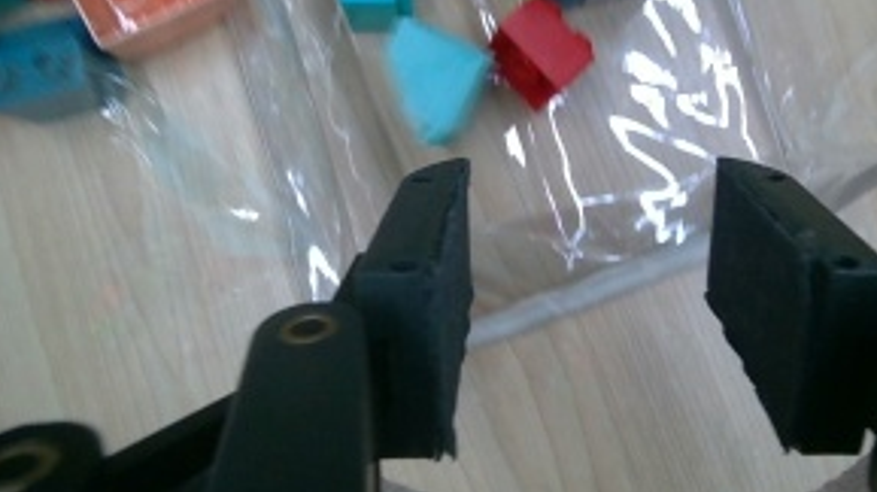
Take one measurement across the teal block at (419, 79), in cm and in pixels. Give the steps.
Real size ≈ 3.3 cm
Endpoints: (385, 62), (475, 107)
Size in the image = √((475 - 385)² + (107 - 62)²) = 101 px
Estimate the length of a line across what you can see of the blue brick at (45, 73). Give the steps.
Real size ≈ 3.0 cm
Endpoints: (33, 26), (56, 117)
Size in the image = √((56 - 33)² + (117 - 26)²) = 94 px
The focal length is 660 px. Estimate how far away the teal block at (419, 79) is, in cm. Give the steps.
Distance = focal length × real size / size in the image = 660 × 3.3 / 101 = 21.6 cm
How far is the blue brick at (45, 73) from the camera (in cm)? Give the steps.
Distance = focal length × real size / size in the image = 660 × 3.0 / 94 = 21.1 cm
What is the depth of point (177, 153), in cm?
23.8
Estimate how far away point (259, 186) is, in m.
0.24
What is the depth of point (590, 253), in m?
0.25
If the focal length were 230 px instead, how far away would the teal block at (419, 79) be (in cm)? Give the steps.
Distance = focal length × real size / size in the image = 230 × 3.3 / 101 = 7.5 cm
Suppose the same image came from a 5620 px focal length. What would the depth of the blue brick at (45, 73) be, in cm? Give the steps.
Distance = focal length × real size / size in the image = 5620 × 3.0 / 94 = 179.4 cm
